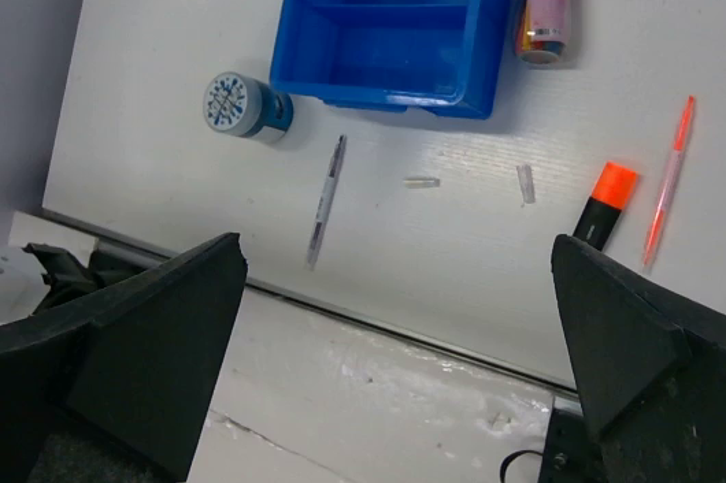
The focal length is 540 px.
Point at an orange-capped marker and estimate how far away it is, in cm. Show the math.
Location: (617, 182)
Edge pixels: (590, 198), (620, 213)
Size in the image = sqrt((620 - 590)^2 + (213 - 198)^2) = 34 px
Real size: about 2.5 cm
Distance from the camera = focal length * real size / size in the image = 540 * 2.5 / 34 = 39.7 cm
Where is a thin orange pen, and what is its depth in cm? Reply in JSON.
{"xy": [674, 162], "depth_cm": 42.0}
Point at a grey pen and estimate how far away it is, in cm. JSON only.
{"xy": [325, 208], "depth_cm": 56.2}
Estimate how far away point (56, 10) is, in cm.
79.6
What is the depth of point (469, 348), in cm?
48.4
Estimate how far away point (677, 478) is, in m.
0.08
